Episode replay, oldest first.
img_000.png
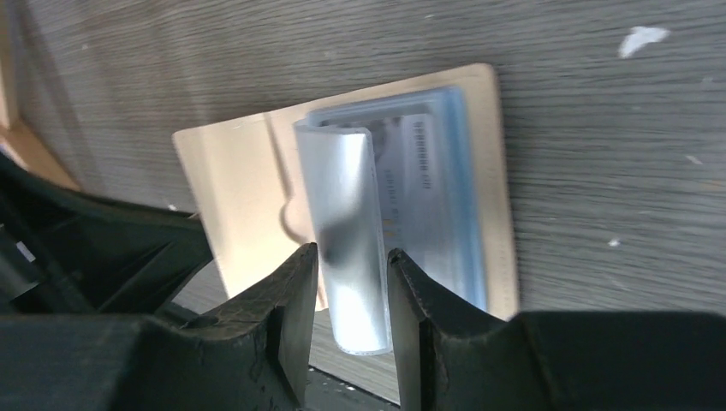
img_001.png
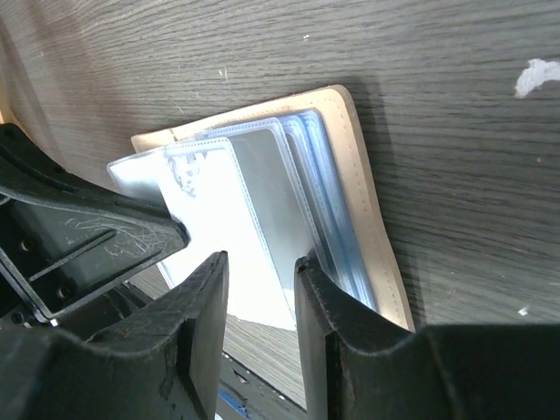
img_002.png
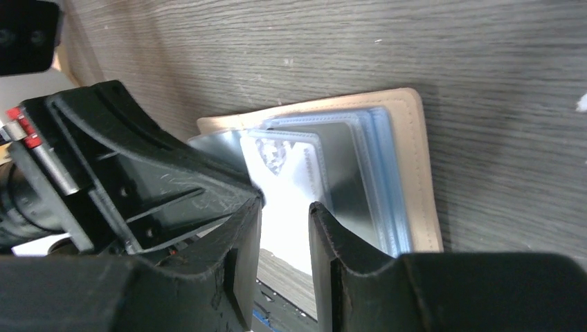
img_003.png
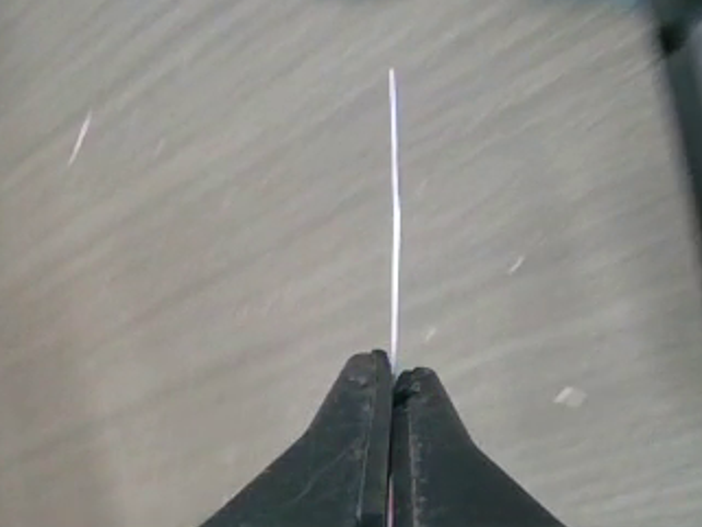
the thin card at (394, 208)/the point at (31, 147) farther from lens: the point at (31, 147)
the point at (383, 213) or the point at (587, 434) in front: the point at (587, 434)
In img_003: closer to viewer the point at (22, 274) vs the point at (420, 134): the point at (420, 134)
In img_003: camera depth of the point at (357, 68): 383 mm
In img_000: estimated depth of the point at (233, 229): 191 mm
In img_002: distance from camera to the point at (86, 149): 159 mm
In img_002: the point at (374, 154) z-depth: 115 mm
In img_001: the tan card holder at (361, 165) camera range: 116 mm
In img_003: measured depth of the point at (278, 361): 404 mm
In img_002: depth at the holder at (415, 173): 112 mm
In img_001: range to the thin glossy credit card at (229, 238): 173 mm
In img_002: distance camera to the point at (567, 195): 88 mm
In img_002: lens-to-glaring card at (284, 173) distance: 154 mm
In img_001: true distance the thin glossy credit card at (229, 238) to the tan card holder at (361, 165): 78 mm
